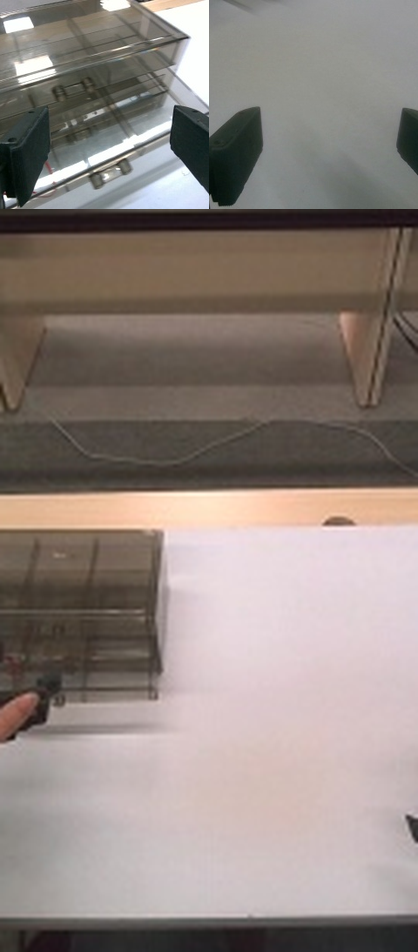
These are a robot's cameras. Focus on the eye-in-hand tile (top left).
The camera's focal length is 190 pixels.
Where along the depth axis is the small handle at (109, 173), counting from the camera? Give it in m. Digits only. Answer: 0.152
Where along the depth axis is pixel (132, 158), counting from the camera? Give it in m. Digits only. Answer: 0.167
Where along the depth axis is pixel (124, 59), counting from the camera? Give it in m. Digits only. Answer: 0.167
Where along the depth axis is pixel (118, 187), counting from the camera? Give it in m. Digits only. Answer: 0.192
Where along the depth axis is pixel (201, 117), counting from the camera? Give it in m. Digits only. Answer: 0.087
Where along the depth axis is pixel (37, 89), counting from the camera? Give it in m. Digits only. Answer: 0.147
